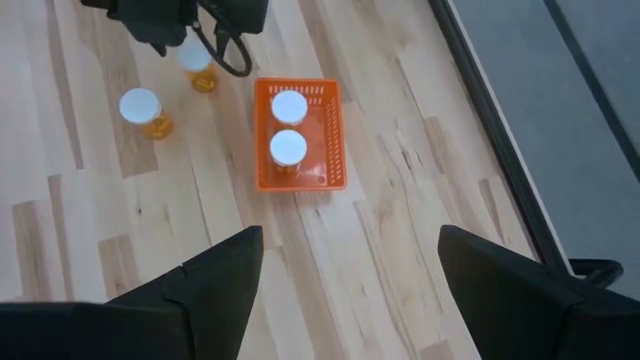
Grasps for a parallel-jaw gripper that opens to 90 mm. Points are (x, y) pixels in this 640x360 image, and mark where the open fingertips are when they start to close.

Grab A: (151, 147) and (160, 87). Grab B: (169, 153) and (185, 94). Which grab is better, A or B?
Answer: A

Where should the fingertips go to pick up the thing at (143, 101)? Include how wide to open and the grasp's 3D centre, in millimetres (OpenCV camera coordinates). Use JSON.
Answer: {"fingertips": [[126, 131], [169, 101]], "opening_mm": 65, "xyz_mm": [-221, -84, 414]}

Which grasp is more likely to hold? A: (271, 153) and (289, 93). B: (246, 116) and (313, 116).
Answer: B

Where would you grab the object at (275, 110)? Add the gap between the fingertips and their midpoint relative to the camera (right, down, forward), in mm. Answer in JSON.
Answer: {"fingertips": [[248, 128], [311, 118]], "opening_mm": 85, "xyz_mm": [-53, -78, 432]}

